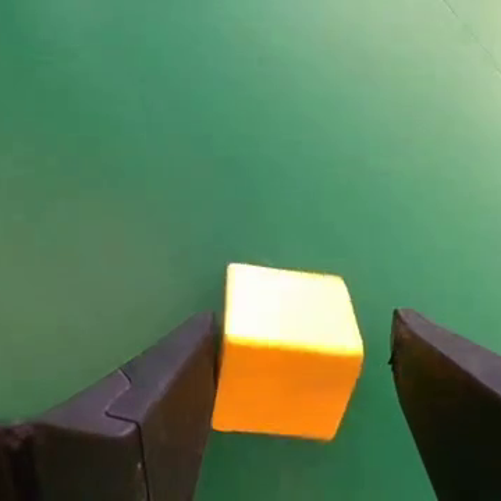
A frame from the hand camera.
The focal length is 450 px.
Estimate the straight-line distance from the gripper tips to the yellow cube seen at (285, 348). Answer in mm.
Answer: 20
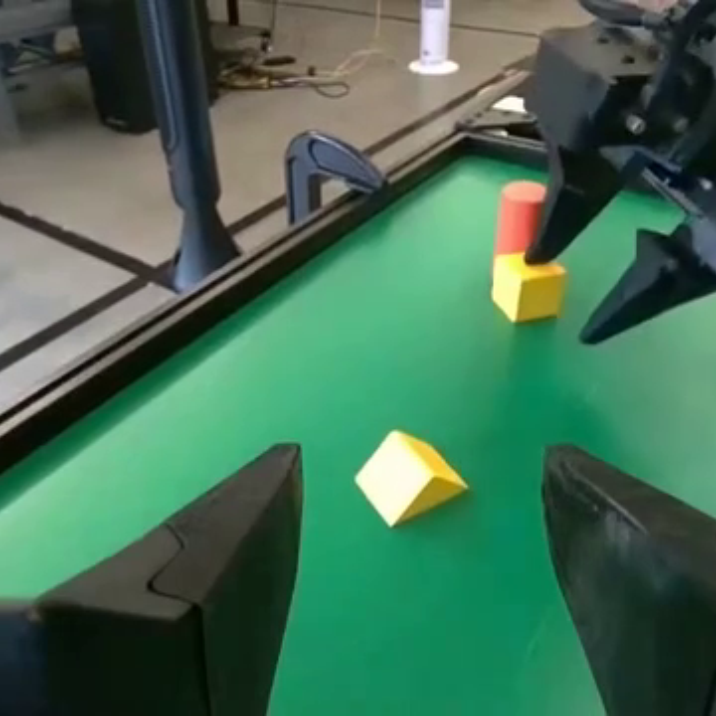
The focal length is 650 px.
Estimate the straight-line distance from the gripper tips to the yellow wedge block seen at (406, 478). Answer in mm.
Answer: 160
